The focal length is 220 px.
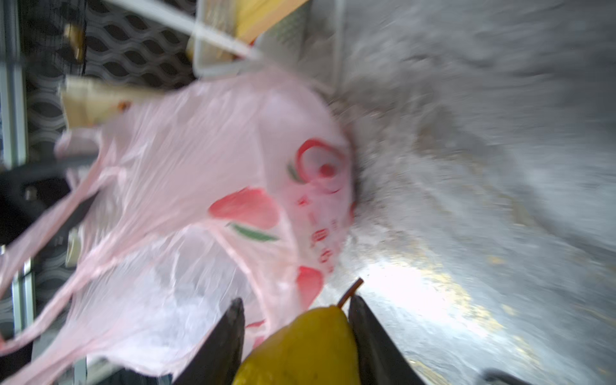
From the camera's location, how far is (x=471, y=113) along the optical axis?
0.205 m

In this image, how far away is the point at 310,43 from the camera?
35.6cm

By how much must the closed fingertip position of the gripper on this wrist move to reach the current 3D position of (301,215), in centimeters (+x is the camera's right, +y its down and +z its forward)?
(0.5, -2.6, 10.2)

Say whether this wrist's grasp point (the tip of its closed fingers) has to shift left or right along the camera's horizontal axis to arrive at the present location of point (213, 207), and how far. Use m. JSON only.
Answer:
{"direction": "left", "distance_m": 0.063}

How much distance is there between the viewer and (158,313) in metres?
0.211

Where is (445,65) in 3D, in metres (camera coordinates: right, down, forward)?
(0.153, -0.117, 0.220)

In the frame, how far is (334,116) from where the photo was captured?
0.321 m

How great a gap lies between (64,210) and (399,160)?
32.9 centimetres

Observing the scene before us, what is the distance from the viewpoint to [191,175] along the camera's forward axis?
0.165 m

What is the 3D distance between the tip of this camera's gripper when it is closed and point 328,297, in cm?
26.3

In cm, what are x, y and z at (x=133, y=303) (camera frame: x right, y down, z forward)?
(-14.8, 10.0, 19.5)

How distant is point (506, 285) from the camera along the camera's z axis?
0.188m

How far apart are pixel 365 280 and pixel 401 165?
0.483 ft

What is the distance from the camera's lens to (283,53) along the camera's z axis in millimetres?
336

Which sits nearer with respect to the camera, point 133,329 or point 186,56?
point 133,329

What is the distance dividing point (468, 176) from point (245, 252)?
0.216 meters

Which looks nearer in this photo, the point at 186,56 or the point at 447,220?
the point at 447,220

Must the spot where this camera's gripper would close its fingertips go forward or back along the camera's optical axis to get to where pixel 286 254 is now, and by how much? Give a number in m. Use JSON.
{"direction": "forward", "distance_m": 0.081}

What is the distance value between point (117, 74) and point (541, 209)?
82.9cm

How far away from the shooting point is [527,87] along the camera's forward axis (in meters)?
0.179

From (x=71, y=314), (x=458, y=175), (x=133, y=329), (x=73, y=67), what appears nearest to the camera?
(x=71, y=314)

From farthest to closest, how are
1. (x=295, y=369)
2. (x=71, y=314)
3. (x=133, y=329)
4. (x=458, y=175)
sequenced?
(x=458, y=175) → (x=133, y=329) → (x=71, y=314) → (x=295, y=369)

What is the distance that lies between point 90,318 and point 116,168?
0.109 metres

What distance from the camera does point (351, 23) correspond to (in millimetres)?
299

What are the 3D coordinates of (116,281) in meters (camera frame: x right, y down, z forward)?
(-0.157, 0.077, 0.187)

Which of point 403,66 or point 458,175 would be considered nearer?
point 458,175

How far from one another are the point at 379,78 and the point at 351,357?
0.925 feet
